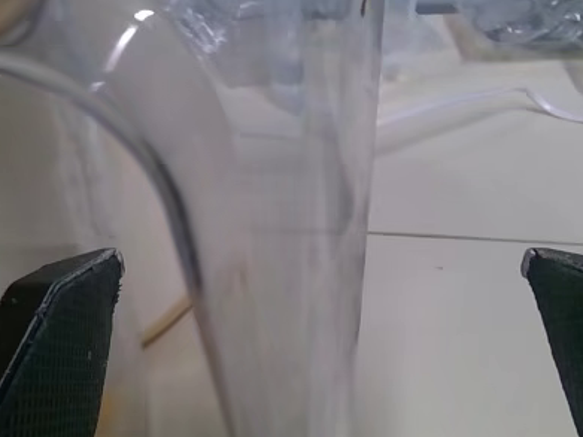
How far off is the spot at pixel (507, 108) from whoever took this picture? Tell me briefly.
Roughly 40.2 centimeters from the viewpoint.
How far back from the lens is the spot at pixel (42, 418)? Tell me briefly.
6.5 centimeters.
Camera distance of the spot at pixel (553, 345)? Tell me briefly.
Close to 9.9 centimeters.
From the camera, how far is the spot at pixel (516, 20)? Tell me briefly.
It's 47.3 centimeters away.
Give an estimate of the distance between the spot at pixel (544, 12) and the spot at pixel (516, 20). Tell me briefly.
My estimate is 2.1 centimeters.
Can you tell how far the spot at pixel (544, 12) is from the camera? Tell me briefly.
Around 45.9 centimeters.
